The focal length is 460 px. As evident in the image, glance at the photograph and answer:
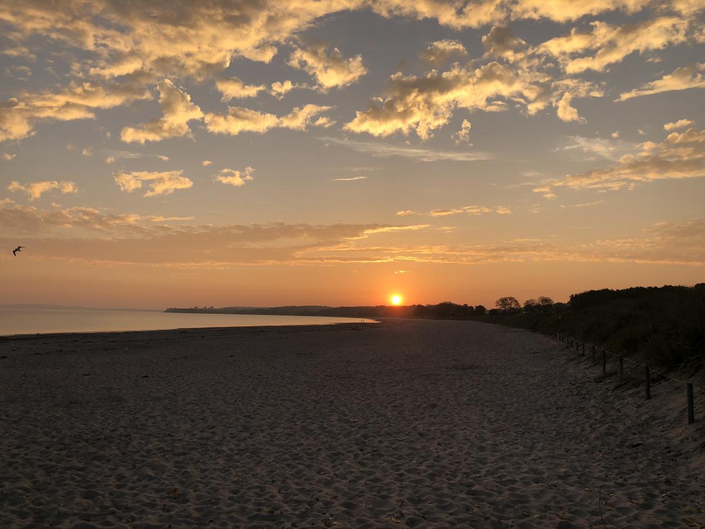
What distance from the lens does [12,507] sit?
8.11 m

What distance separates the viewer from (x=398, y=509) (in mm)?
8055

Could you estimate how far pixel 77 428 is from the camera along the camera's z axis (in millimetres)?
13664

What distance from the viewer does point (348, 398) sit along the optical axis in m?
18.6

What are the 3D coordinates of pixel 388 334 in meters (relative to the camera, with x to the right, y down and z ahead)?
(5.59, 10.77, 71.44)

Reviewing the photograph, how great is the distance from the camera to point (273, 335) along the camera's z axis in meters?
65.6

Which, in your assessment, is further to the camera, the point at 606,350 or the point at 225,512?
the point at 606,350

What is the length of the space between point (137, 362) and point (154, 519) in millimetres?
26619

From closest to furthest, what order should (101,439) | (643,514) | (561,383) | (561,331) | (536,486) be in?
(643,514)
(536,486)
(101,439)
(561,383)
(561,331)

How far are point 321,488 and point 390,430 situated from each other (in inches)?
186

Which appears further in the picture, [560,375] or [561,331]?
[561,331]

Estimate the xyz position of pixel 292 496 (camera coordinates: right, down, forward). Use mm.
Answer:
(-1126, 4386, 8719)

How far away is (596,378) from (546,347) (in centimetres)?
2068

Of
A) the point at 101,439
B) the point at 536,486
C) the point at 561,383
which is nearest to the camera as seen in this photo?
the point at 536,486

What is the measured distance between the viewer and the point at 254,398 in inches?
738

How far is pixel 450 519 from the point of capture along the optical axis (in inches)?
300

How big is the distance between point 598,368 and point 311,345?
102 ft

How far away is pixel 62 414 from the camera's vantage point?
51.0 ft

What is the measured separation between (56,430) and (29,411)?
3421 mm

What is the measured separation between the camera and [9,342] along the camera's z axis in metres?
48.1

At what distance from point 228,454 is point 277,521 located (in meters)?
4.20

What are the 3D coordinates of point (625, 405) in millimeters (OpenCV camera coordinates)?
(9001, 4641, 15234)

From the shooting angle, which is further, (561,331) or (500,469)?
(561,331)
